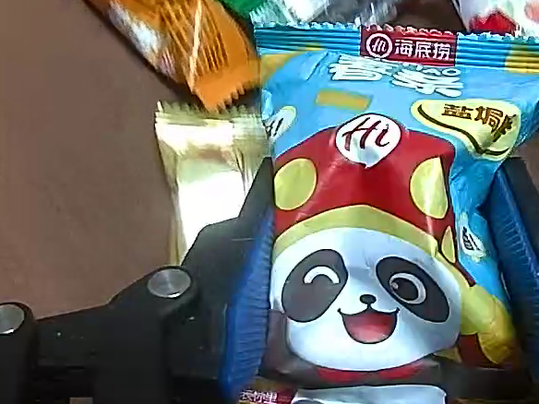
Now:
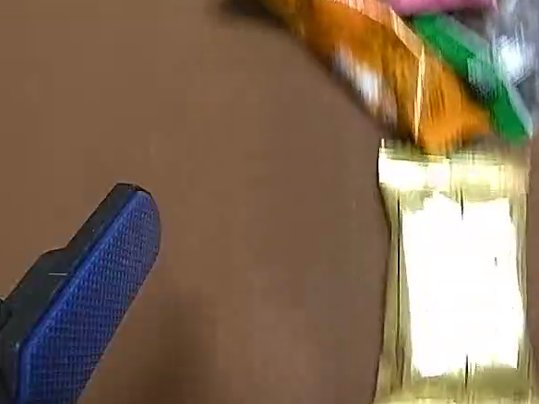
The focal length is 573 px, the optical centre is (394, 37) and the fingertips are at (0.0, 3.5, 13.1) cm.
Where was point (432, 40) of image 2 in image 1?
out of view
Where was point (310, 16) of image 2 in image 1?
out of view
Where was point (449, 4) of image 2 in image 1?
out of view
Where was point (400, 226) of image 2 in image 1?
[177, 193]
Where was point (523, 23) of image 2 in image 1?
out of view
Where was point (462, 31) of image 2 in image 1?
out of view
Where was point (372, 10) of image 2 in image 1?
out of view
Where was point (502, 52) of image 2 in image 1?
out of view
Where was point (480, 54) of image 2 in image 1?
[269, 2]
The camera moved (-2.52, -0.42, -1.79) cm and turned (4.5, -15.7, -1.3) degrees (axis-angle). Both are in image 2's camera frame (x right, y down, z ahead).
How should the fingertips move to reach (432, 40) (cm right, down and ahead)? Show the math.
Same point in image 1: out of view, so can't triangulate
Depth by eye ≈ 24.3 cm
Right of the camera = (x − centre x) × depth ÷ focal length = (432 − 394) × 24.3 ÷ 573 = 1.6 cm
Down from the camera = (y − centre y) × depth ÷ focal length = (40 − 37) × 24.3 ÷ 573 = 0.1 cm
From the fingertips = (right, down, depth) − fingertips = (1.6, 0.1, 24.3) − (0.0, 3.5, 13.1) = (1.6, -3.4, 11.2) cm
Between the fingers? no
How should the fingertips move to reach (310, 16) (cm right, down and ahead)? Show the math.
Same point in image 1: out of view, so can't triangulate
Depth by eye ≈ 24.9 cm
Right of the camera = (x − centre x) × depth ÷ focal length = (310 − 394) × 24.9 ÷ 573 = -3.7 cm
Down from the camera = (y − centre y) × depth ÷ focal length = (16 − 37) × 24.9 ÷ 573 = -0.9 cm
From the fingertips = (right, down, depth) − fingertips = (-3.7, -0.9, 24.9) − (0.0, 3.5, 13.1) = (-3.7, -4.4, 11.8) cm
Between the fingers? no
